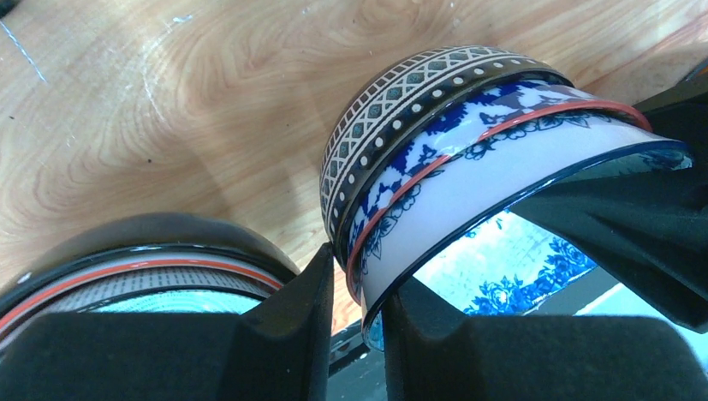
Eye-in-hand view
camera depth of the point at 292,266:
14.5 cm
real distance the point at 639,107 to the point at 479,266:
8.6 cm
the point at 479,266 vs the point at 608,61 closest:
the point at 479,266
